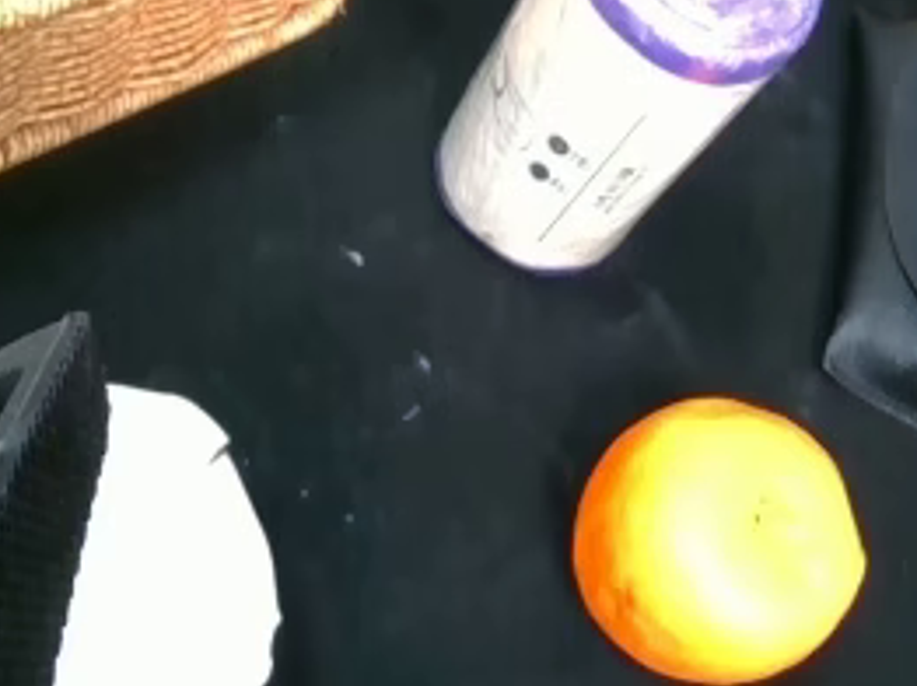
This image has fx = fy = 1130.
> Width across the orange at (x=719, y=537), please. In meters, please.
My estimate is 0.073 m.
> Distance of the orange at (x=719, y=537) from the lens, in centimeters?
Somewhere near 27.9 cm.
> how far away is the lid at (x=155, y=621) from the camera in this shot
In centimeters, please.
I'd say 24.8 cm.
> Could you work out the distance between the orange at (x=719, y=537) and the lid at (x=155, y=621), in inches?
I get 5.3 in.
